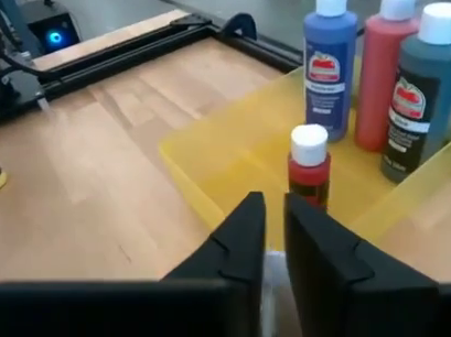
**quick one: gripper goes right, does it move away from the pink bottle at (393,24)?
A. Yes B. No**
B

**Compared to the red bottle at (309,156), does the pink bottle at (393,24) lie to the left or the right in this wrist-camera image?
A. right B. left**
A

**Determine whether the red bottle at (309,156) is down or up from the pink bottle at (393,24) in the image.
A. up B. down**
B

